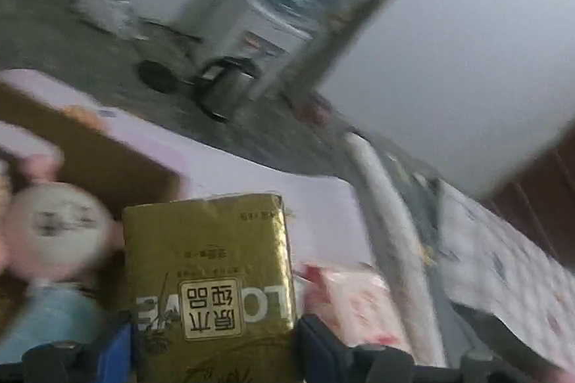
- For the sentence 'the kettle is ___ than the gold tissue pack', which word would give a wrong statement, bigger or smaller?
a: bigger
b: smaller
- b
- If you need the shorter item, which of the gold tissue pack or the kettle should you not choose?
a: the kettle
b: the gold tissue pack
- a
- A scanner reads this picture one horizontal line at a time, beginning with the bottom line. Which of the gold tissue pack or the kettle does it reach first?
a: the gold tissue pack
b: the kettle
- a
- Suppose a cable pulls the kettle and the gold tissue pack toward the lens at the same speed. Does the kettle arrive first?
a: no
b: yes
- a
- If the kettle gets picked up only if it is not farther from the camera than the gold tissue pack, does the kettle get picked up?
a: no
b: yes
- a
